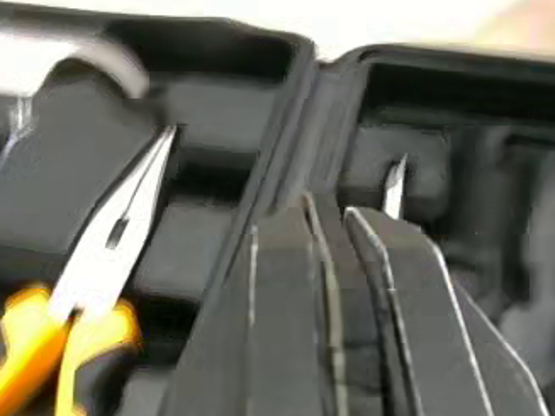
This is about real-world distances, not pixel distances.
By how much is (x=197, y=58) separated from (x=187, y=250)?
0.09 meters

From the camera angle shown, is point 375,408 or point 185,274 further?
point 185,274

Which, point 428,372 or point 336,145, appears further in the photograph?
point 336,145

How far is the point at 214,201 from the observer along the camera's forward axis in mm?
203

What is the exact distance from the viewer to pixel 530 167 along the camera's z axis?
205 millimetres

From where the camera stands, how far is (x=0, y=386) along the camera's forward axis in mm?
152

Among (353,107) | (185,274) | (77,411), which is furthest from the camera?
(353,107)

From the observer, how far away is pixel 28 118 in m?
0.22

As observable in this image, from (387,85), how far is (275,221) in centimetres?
15.6

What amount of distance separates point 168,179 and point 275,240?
135mm

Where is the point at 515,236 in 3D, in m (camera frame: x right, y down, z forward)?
(0.068, 0.008, 0.187)

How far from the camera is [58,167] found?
0.20 m

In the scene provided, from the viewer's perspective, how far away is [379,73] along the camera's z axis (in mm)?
222

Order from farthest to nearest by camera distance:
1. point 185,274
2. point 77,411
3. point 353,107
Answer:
point 353,107
point 185,274
point 77,411

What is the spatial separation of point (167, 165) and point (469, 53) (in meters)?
0.10

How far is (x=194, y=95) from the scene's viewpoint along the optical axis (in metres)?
0.23

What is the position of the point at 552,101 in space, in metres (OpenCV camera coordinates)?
(0.088, -0.034, 0.210)

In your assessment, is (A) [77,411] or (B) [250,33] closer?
(A) [77,411]

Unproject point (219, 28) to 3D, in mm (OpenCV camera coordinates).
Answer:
(-20, -62, 239)

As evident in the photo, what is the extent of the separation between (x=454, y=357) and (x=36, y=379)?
0.12 meters

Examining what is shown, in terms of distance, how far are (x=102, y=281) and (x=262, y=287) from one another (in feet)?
0.37

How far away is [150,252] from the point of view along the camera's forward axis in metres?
0.18

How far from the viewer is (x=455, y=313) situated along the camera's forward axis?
0.214ft
